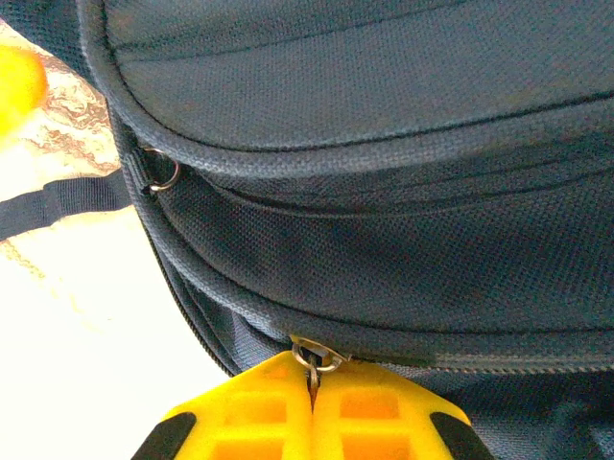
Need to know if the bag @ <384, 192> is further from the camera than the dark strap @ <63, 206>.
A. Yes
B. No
B.
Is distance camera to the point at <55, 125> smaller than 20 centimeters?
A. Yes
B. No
B.
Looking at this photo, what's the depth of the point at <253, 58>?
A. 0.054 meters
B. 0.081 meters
B.
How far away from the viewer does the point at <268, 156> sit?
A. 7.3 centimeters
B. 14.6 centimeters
A.
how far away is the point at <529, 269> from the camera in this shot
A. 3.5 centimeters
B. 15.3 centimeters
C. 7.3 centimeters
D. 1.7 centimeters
C.
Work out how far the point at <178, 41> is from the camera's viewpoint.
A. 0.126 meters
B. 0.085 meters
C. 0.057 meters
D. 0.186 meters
B.
